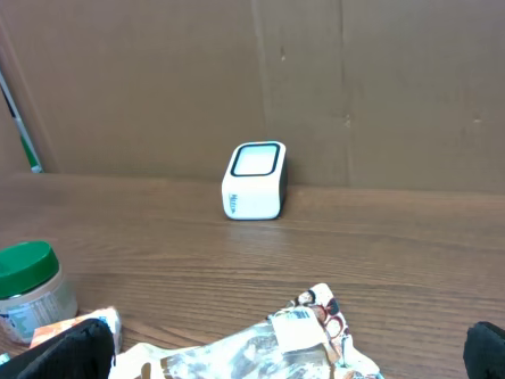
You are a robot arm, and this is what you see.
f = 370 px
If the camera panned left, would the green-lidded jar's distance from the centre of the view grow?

no

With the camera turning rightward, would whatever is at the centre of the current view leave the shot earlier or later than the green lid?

later

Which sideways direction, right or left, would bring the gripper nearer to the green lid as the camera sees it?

left

